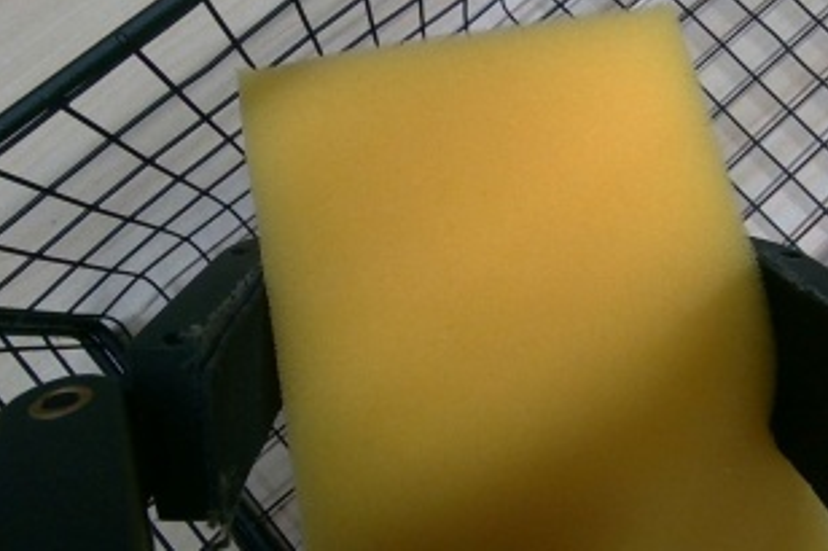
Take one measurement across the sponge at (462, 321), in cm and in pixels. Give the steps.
Actual span ~ 6.7 cm
Opposite edges: (278, 349), (756, 277)
Span in pixels = sqrt((756 - 278)**2 + (349 - 277)**2) = 483 px
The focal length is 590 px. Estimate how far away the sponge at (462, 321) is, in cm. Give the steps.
Distance = focal length * actual span / span in pixels = 590 * 6.7 / 483 = 8.2 cm
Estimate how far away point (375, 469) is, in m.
0.073
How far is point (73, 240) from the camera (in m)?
0.151
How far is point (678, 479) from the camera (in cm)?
7.5
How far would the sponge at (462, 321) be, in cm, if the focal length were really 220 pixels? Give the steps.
Distance = focal length * actual span / span in pixels = 220 * 6.7 / 483 = 3.1 cm
